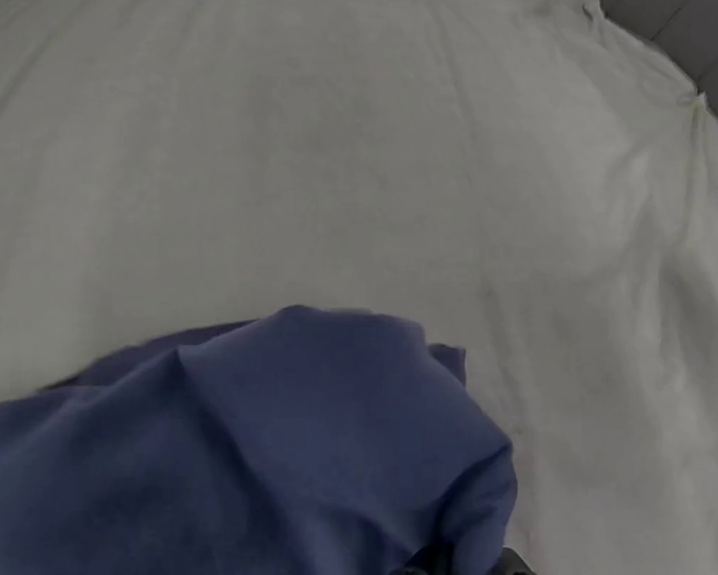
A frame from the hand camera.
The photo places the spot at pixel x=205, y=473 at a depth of fourteen centimetres.
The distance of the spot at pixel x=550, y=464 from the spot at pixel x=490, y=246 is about thirteen centimetres.
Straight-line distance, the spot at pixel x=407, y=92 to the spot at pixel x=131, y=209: twenty-one centimetres.
